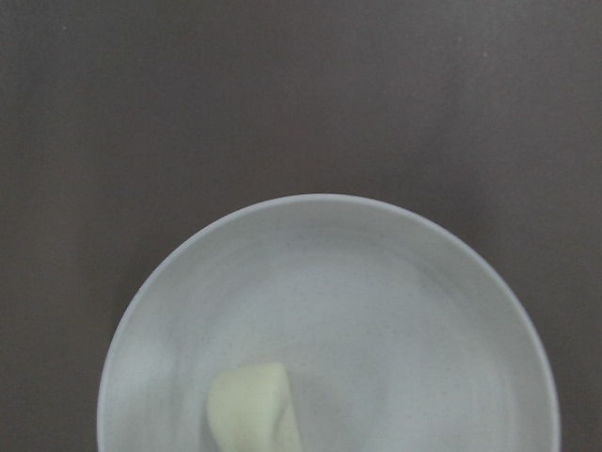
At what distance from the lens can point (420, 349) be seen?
0.671 feet

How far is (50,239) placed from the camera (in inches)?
9.12

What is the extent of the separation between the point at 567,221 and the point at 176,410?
208mm

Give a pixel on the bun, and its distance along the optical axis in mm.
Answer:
(253, 411), 200 mm

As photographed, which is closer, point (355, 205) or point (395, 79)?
point (355, 205)

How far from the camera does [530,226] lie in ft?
0.677

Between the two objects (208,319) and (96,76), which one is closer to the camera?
(208,319)

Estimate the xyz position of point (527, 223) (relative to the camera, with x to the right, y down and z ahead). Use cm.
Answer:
(10.7, 0.0, 20.7)

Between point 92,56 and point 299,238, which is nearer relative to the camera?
point 299,238

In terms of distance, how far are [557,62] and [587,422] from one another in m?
0.170

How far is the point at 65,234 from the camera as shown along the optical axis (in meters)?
0.231

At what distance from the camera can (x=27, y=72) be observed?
23.9 centimetres

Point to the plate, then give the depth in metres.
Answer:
[376,282], 0.208 metres

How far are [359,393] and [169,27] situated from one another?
21.1cm

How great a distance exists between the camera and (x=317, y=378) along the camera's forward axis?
209 mm

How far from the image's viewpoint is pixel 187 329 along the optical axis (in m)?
0.211

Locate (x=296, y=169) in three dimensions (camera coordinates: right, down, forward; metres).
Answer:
(-0.003, -0.028, 0.220)

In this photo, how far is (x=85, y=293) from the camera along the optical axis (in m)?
0.228

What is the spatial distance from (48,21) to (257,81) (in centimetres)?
12.4
